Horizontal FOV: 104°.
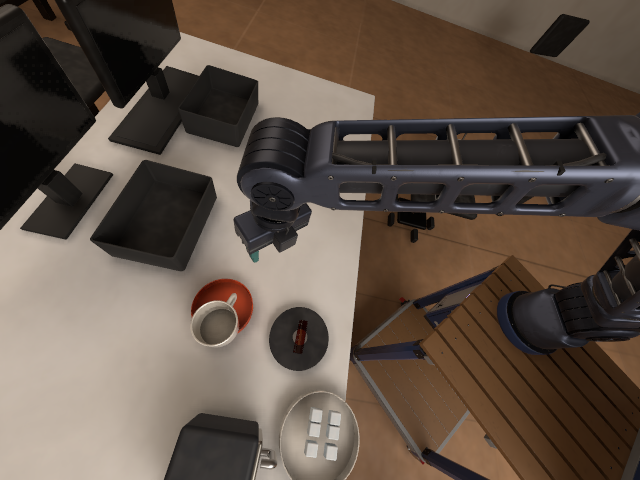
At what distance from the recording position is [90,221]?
0.789 meters

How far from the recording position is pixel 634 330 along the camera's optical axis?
1.968 feet

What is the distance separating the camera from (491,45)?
3891 mm

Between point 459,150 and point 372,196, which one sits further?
point 372,196

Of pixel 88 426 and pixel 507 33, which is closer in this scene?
pixel 88 426

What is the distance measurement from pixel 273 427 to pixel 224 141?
3.265ft

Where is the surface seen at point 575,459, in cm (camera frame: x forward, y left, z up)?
(69.7, -70.7, -60.7)

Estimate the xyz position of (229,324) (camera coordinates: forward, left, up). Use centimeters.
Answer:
(71.1, 25.6, -23.9)

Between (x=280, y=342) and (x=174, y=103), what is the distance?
1.036 meters

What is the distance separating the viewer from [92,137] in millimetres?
917

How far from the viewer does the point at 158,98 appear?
1.033 meters

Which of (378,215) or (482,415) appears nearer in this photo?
(482,415)

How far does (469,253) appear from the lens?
2.017m

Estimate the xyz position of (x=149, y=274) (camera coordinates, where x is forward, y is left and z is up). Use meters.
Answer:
(0.760, 0.514, -0.104)

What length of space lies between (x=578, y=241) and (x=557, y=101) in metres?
2.467

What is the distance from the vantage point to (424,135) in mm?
2554

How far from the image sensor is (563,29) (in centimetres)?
263.3

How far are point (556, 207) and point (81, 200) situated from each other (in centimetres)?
113.7

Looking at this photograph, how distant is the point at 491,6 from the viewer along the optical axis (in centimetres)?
369.8

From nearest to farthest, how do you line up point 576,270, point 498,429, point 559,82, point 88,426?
point 88,426
point 498,429
point 576,270
point 559,82

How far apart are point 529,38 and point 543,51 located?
172.3 centimetres

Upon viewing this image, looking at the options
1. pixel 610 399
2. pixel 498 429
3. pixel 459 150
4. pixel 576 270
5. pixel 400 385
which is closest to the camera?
pixel 459 150

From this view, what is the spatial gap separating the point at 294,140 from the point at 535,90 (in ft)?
16.124
